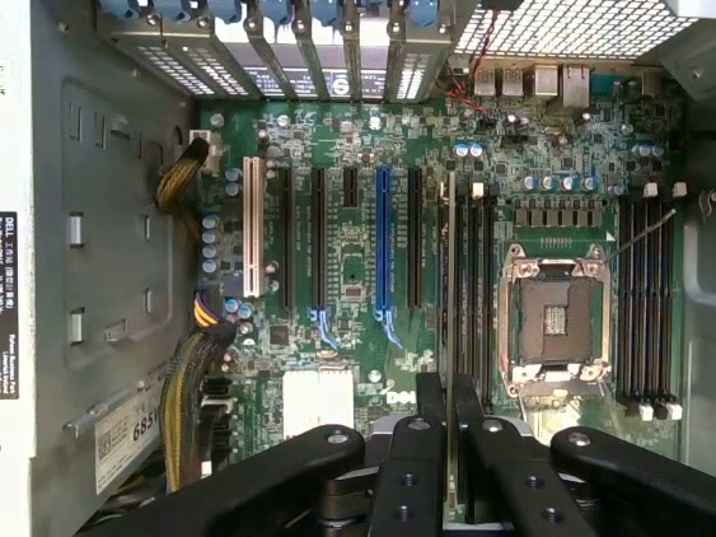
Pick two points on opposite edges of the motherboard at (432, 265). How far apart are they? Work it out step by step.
Actual span ≈ 31.9 cm
Edge pixels: (201, 267), (679, 264)
Span in the image = √((679 - 201)² + (267 - 264)²) = 478 px
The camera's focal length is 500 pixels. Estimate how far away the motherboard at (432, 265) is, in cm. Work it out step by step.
Depth = focal length · actual span / span in the image = 500 · 31.9 / 478 = 33.4 cm
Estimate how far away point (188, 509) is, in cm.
7.6
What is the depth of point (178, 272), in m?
0.299
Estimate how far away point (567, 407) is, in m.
0.339
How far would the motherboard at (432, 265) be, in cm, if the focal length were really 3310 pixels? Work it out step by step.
Depth = focal length · actual span / span in the image = 3310 · 31.9 / 478 = 220.9 cm
